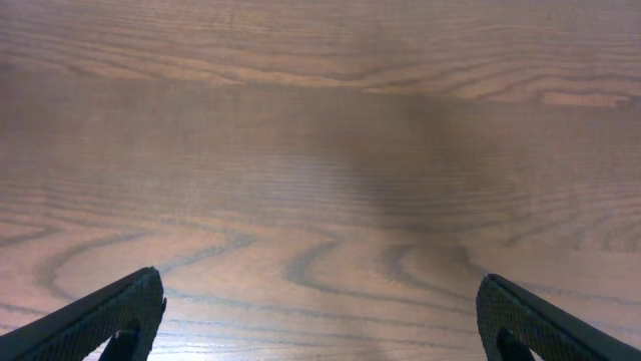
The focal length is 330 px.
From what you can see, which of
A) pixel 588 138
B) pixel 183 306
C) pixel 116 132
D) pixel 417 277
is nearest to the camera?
pixel 183 306

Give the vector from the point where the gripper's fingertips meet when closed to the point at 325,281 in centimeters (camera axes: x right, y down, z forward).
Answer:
(0.7, 6.5, 22.3)

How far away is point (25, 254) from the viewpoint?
0.309 meters

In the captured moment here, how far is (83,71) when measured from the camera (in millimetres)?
375

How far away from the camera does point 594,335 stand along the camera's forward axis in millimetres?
61

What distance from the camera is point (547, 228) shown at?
348 mm

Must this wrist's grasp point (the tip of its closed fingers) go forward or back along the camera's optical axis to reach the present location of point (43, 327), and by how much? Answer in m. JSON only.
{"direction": "back", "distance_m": 0.034}

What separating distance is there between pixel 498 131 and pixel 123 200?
1.385 ft

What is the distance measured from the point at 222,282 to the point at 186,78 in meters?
0.236

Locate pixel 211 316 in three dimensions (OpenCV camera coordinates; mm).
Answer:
(-99, 128, 301)

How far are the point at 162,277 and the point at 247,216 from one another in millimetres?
98

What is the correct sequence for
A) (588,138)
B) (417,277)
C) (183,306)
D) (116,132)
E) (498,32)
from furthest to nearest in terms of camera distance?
(498,32) → (588,138) → (116,132) → (417,277) → (183,306)

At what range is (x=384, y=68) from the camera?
0.401 metres

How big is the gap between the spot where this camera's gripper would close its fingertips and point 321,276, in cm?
23.2

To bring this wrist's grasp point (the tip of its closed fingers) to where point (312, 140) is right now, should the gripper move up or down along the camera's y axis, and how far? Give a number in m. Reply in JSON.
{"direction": "up", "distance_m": 0.077}

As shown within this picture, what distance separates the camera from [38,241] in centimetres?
31.3

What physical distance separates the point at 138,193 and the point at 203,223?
0.249 feet

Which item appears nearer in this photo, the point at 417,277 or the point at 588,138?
the point at 417,277

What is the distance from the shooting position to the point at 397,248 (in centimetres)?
33.2

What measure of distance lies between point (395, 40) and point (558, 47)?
22.2 centimetres

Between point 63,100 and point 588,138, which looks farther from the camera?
point 588,138

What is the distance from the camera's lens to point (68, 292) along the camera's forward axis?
0.301m

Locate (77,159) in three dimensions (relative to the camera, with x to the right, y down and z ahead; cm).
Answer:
(-25.4, -2.0, 34.1)

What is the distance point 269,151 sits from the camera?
0.357 m

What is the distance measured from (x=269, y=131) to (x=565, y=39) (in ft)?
1.367

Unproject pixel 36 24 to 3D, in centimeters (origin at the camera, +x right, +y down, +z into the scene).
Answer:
(-34.1, -18.7, 39.1)
